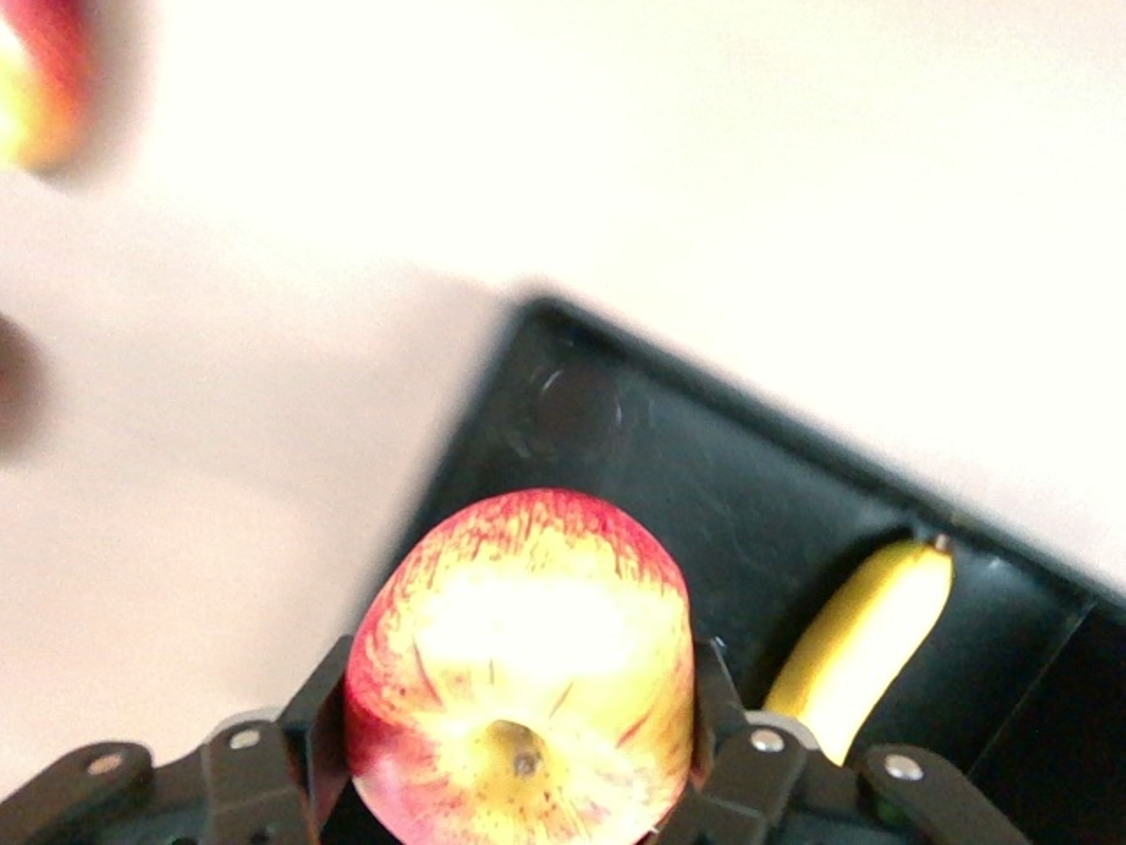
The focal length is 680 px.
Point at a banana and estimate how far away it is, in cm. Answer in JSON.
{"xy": [873, 624], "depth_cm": 29.9}
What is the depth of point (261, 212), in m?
0.31
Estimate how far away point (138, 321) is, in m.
0.33
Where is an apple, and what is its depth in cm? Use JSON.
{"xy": [518, 678], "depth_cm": 11.6}
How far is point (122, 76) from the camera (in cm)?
30.3
